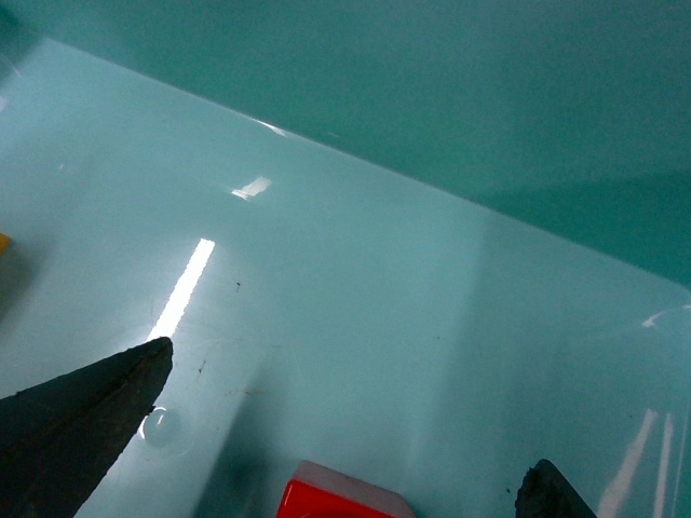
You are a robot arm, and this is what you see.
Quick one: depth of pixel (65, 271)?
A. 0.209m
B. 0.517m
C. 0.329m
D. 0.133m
D
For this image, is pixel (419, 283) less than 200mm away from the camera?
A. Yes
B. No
A
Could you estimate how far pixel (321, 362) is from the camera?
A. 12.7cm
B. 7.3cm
A
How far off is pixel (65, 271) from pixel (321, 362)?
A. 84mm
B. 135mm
A
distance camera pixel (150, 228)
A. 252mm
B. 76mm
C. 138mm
C
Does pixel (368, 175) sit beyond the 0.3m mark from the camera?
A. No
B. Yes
A
